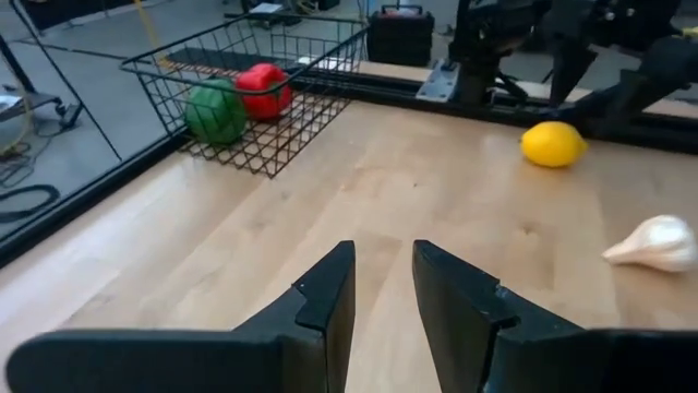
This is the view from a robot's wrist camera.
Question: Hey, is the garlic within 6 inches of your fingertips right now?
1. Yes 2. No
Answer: 2

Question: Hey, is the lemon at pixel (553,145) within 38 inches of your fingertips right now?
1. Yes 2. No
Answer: 1

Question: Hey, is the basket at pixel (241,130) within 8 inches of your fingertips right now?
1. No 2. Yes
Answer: 1

